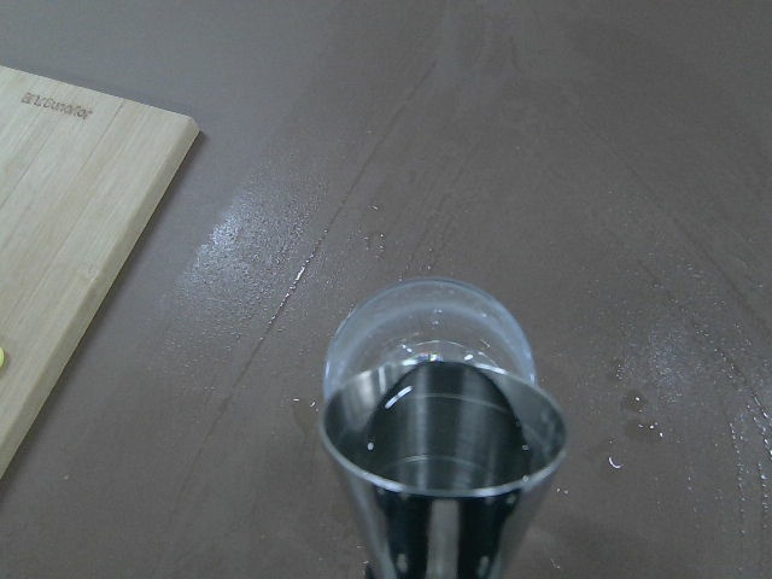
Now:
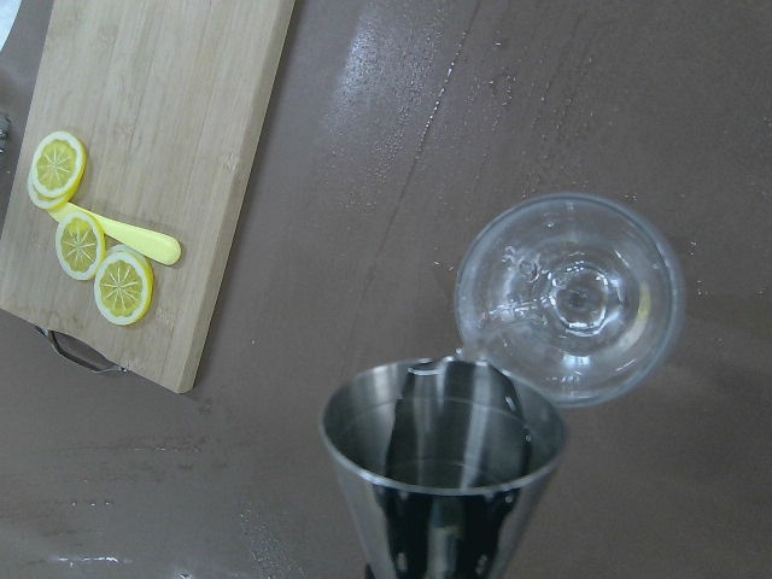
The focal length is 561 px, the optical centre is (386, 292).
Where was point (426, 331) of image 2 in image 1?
[276, 472]
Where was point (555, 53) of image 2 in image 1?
[423, 221]
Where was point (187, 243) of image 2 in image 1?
[14, 353]
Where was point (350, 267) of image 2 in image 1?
[202, 396]
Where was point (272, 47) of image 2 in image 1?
[160, 176]
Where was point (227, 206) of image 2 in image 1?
[74, 319]
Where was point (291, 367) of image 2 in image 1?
[108, 510]
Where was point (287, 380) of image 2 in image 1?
[100, 527]
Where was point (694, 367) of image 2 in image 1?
[542, 519]
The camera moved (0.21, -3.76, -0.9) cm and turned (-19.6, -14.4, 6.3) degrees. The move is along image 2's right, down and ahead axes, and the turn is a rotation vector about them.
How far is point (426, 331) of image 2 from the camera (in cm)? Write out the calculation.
Match in image 1: (276, 472)
Lens distortion: small
With the camera's turn undone = (276, 472) rotated by (19.6, 14.4, -6.3) degrees = (430, 275)
Disparity in y = 275 - 331 = -56 px
Pixels from centre = 275 - 292 = -17 px
Depth = (focal length * move down - pixels from centre * move ahead) / disparity = (561 * (-3.76) - (-17) * (-0.9)) / (-56) = (-2109.36 - 15.3) / (-56) = -2124.66 / (-56) = 37.9 cm
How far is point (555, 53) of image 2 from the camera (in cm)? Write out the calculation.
Match in image 1: (423, 221)
Lens distortion: small
With the camera's turn undone = (423, 221) rotated by (19.6, 14.4, -6.3) degrees = (563, -15)
Disparity in y = -15 - 53 = -68 px
Pixels from centre = -15 - 292 = -307 px
Depth = (focal length * move down - pixels from centre * move ahead) / disparity = (561 * (-3.76) - (-307) * (-0.9)) / (-68) = (-2109.36 - 276.3) / (-68) = -2385.66 / (-68) = 35.1 cm
